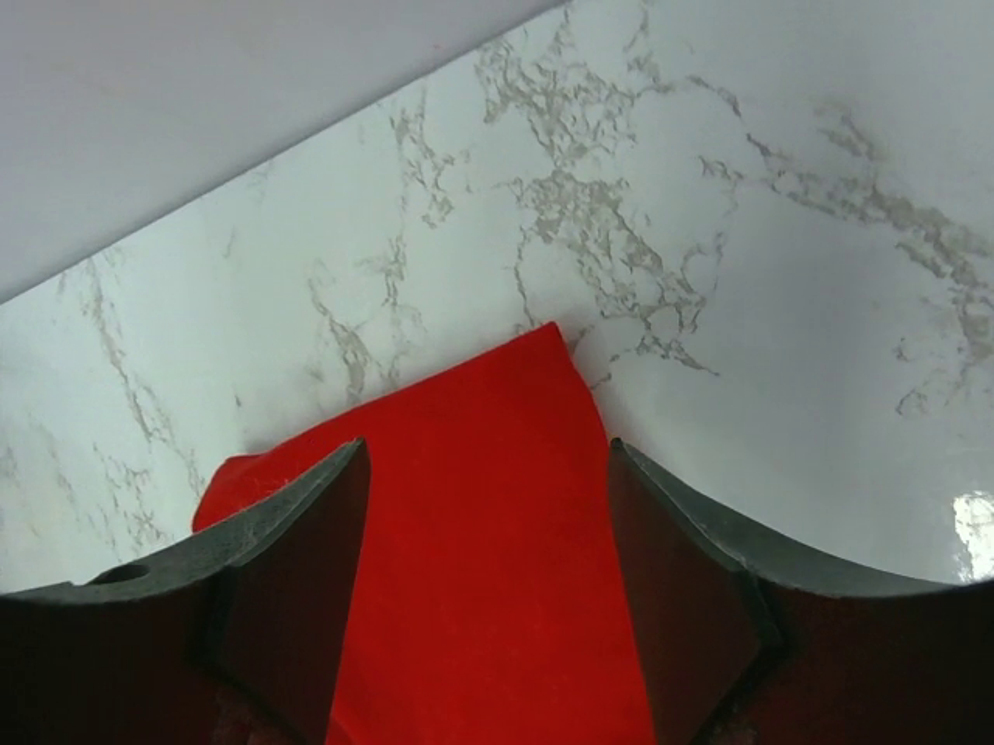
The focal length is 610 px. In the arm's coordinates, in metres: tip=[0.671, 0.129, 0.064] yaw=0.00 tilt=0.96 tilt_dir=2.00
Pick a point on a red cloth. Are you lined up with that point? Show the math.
Red cloth: at (488, 637)
Going straight down, the gripper lands at: (544, 442)
Offset right in the image ≈ -0.023 m
Offset up in the image ≈ -0.065 m
Image right, in the arm's axes = (cos(yaw), sin(yaw)) = (cos(0.00), sin(0.00)) = (1.000, 0.000)
Image up, in the arm's axes = (-sin(yaw), cos(yaw)) = (0.000, 1.000)
Move = offset right × image right + offset up × image up = -0.023 × (1.000, 0.000) + (-0.065) × (0.000, 1.000) = (-0.023, -0.065) m
Target = tip + move = (0.671, 0.129) + (-0.023, -0.065) = (0.648, 0.064) m
Length of the move = √((-0.023)² + (-0.065)²) = 0.069 m
Lined up (within 0.02 m)? 0.069 ≥ 0.02, so no
